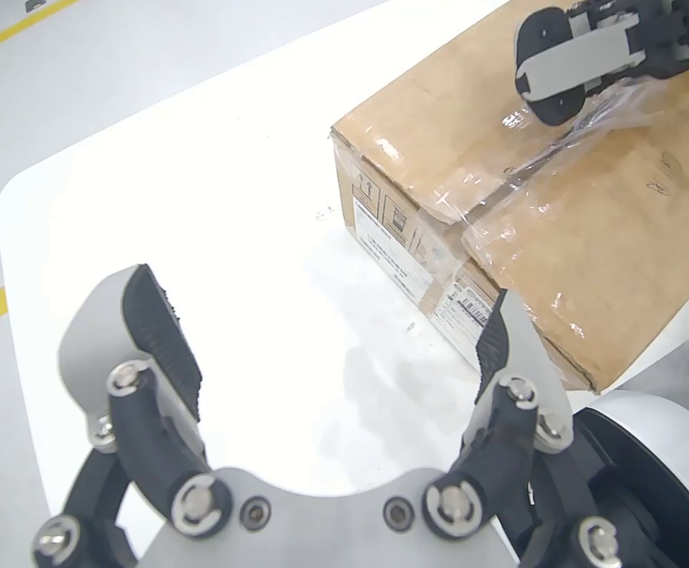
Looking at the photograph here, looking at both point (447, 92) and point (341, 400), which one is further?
point (341, 400)

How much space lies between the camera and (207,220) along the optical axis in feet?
1.36

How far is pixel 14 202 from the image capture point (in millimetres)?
440

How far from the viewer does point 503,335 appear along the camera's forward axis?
0.346 ft

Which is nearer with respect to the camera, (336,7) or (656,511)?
(656,511)

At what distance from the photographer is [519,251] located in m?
0.21

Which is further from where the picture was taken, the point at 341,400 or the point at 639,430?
the point at 639,430

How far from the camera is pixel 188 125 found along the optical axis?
45.7 cm

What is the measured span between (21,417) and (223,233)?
114.5cm

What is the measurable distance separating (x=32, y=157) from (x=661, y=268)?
183.1 cm

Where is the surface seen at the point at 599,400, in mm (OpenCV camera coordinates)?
(481, 219, 637)

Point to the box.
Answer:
(598,239)

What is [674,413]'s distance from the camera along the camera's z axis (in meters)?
0.60

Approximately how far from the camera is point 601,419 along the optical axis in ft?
2.04

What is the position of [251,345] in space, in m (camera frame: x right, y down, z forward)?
(-0.103, 0.068, 0.370)

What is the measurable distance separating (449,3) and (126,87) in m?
1.38

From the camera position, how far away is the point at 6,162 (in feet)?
4.01
